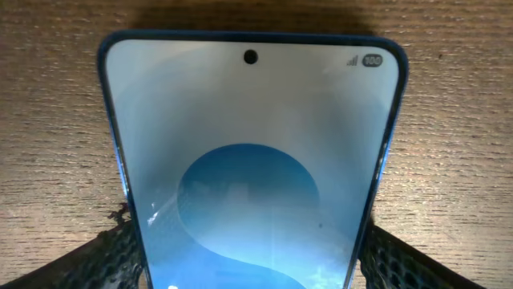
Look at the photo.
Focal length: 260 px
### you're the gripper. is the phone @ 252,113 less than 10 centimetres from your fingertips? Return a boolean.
true

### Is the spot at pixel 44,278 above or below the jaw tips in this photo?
below

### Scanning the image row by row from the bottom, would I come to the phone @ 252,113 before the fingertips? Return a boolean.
false

